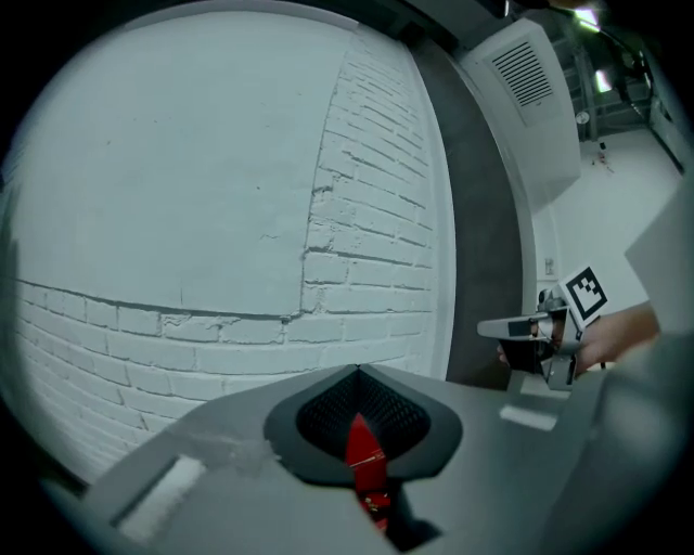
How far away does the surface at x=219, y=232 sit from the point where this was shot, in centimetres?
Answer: 24.0 centimetres
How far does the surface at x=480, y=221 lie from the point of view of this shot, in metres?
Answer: 0.387 metres
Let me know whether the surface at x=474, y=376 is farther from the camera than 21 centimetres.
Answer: yes
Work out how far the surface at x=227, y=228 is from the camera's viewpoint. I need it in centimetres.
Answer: 24.6 centimetres
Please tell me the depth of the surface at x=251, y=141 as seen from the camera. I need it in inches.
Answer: 10.0 inches
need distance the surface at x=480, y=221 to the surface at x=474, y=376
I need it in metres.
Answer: 0.450 metres
